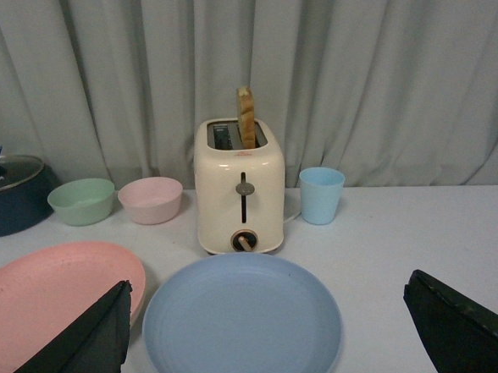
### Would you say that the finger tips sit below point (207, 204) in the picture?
Yes.

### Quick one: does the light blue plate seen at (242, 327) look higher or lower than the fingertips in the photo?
Lower.

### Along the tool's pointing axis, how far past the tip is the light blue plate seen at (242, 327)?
20.1 centimeters.

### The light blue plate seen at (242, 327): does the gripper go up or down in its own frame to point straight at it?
Down.

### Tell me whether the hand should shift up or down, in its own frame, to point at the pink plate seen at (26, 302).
Down.

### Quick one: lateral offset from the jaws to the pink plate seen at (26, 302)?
Left 27.4 centimeters.

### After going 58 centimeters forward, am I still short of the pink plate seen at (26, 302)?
No.

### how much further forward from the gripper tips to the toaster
33.1 centimeters.

